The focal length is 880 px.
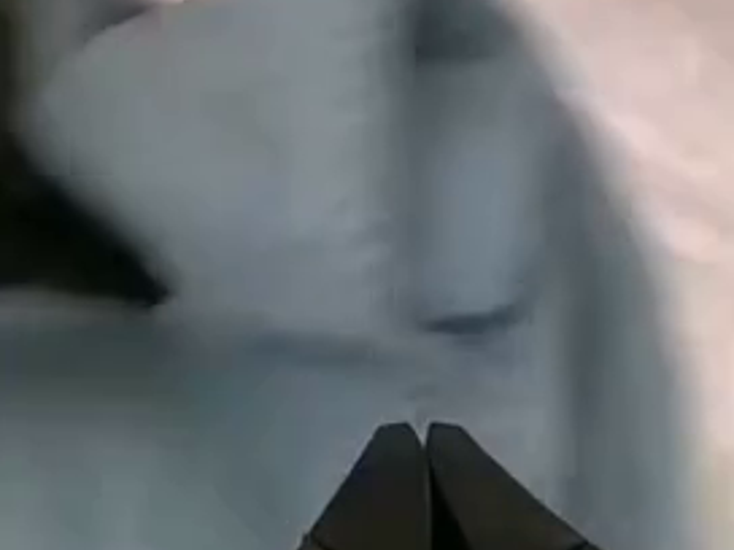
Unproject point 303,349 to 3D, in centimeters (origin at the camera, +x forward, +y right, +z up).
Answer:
(24.9, -1.8, -2.1)

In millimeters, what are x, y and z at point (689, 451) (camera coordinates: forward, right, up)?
(236, 87, -48)

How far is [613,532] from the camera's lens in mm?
229

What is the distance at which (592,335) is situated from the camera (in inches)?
9.45

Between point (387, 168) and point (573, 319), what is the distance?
6.6 centimetres

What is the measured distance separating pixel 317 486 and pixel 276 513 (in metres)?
0.014

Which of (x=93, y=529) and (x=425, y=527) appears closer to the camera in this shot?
(x=425, y=527)

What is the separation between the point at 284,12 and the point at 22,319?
0.121 meters

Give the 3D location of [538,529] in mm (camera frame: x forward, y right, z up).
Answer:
(76, 15, -22)

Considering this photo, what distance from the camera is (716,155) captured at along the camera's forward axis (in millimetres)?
247

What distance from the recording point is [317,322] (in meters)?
0.247

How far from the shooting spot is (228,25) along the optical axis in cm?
25.7

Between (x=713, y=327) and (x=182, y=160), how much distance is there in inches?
6.12

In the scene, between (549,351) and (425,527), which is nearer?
(425,527)

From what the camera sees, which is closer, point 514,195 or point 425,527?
point 425,527

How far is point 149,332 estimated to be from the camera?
25.9 cm

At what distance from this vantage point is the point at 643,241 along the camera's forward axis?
9.67 inches

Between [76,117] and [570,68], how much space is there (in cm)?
14.5

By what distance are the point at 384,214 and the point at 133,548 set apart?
0.122 metres

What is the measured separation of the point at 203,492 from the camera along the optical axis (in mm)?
250

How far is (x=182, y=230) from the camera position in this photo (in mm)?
251
